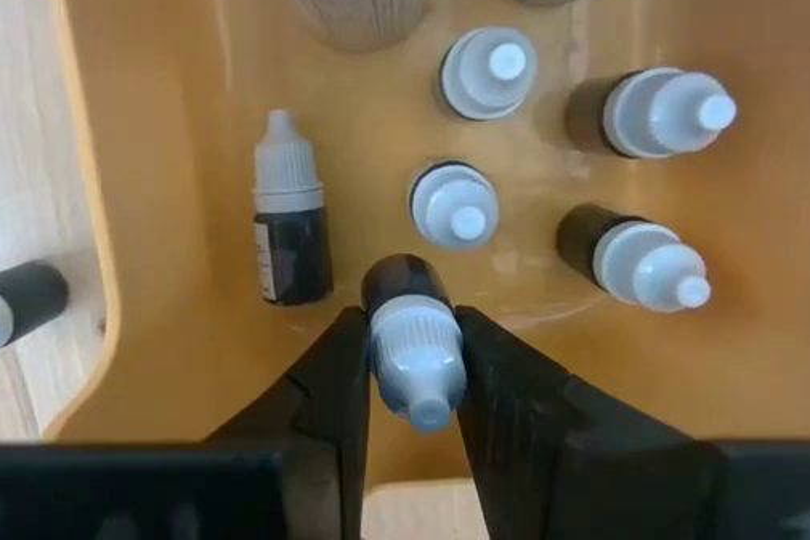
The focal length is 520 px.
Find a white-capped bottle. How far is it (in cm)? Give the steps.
Position in the image: (624, 250)
Edge pixels: (619, 298), (650, 222)
Size in the image = √((650 - 619)² + (298 - 222)²) = 82 px
True size ≈ 1.8 cm
Depth = focal length × true size / size in the image = 520 × 1.8 / 82 = 11.4 cm
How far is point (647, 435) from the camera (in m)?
0.059
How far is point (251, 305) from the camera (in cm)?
14.2
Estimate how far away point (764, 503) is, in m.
0.035
